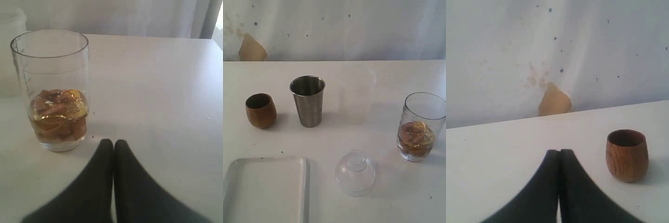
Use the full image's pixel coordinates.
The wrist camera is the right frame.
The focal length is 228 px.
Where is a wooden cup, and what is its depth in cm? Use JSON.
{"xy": [626, 154], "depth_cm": 38.7}
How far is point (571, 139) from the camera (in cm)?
59.6
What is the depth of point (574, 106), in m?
0.789
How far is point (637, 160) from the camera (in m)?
0.390
